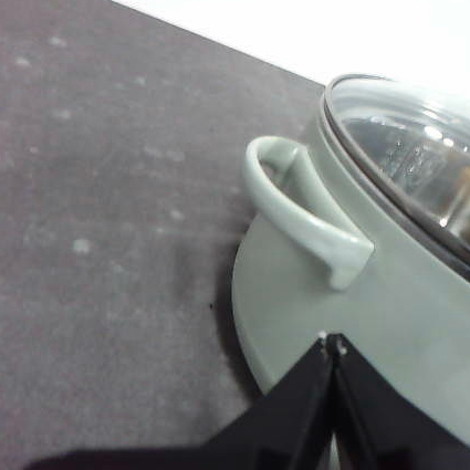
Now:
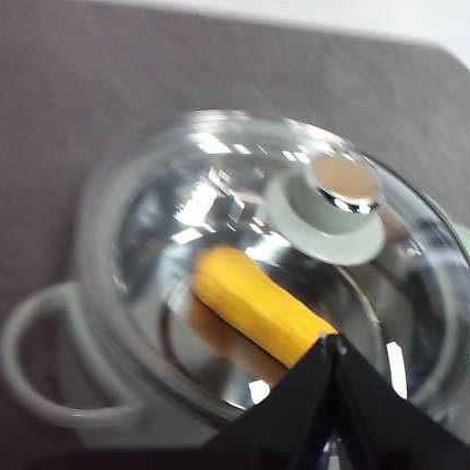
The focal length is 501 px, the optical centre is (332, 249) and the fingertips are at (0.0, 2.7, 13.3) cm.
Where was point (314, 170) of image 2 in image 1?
out of view
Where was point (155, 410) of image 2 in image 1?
[388, 260]
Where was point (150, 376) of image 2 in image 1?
[399, 208]
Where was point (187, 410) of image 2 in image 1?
[443, 254]
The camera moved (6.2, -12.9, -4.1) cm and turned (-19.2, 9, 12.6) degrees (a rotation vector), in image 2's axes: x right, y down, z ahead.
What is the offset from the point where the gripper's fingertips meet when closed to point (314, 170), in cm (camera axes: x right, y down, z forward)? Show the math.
Match in image 1: out of view, so can't triangulate
Depth ≈ 25.2 cm
Right of the camera = (x - centre x) × depth / focal length = (314 - 332) × 25.2 / 501 = -0.9 cm
Down from the camera = (y - centre y) × depth / focal length = (170 - 249) × 25.2 / 501 = -4.0 cm
From the fingertips = (right, down, depth) - fingertips = (-0.9, -4.0, 25.2) - (0.0, 2.7, 13.3) = (-0.9, -6.7, 11.9) cm
If I closed now, would that point be between the fingertips? no
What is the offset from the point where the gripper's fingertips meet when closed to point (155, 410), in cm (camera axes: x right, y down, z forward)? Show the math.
Match in image 1: (388, 260)
Lens distortion: small
Without the rotation = (388, 260) rotated by (19.2, -9, -12.6) degrees = (292, 84)
Shift in y = 84 - 410 = -326 px
Pixels from centre = 84 - 249 = -165 px
Depth = (focal length × move down - pixels from centre × move ahead) / shift = (501 × (-12.9) - (-165) × (-4.1)) / (-326) = (-6462.9 - 676.5) / (-326) = -7139.4 / (-326) = 21.9 cm
Right of the camera = (x - centre x) × depth / focal length = (155 - 332) × 21.9 / 501 = -7.7 cm
Down from the camera = (y - centre y) × depth / focal length = (410 - 249) × 21.9 / 501 = 7.0 cm
From the fingertips = (right, down, depth) - fingertips = (-7.7, 7.0, 21.9) - (0.0, 2.7, 13.3) = (-7.7, 4.3, 8.6) cm
If I closed now, would that point be between the fingertips? no
